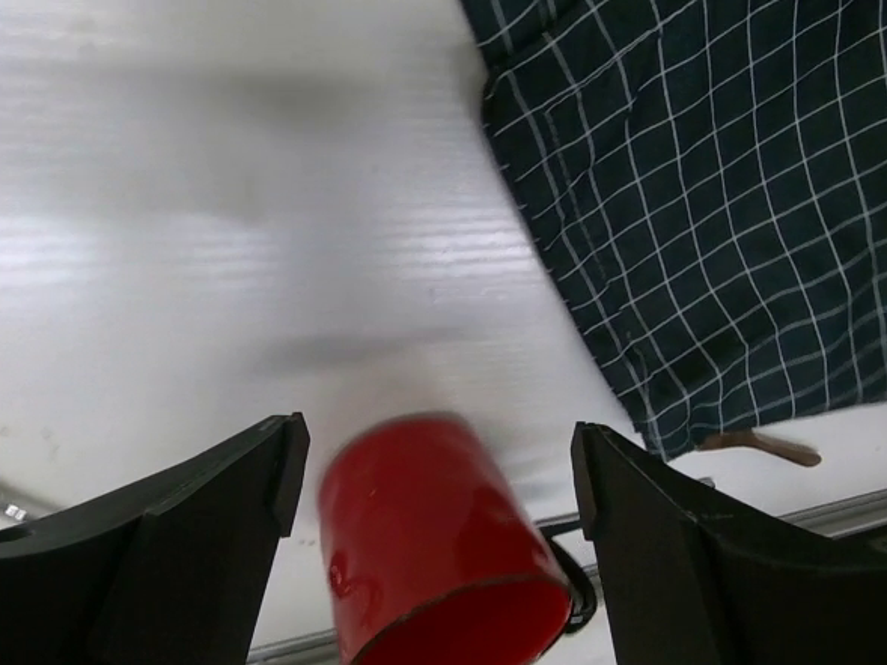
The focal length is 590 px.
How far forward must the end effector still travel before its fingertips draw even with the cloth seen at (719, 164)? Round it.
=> 0.11 meters.
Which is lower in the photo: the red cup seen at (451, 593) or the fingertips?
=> The red cup seen at (451, 593).
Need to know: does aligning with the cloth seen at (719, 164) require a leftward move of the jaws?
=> No.
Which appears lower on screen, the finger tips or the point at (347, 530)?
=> The point at (347, 530).
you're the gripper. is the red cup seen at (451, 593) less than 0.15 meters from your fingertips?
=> Yes.
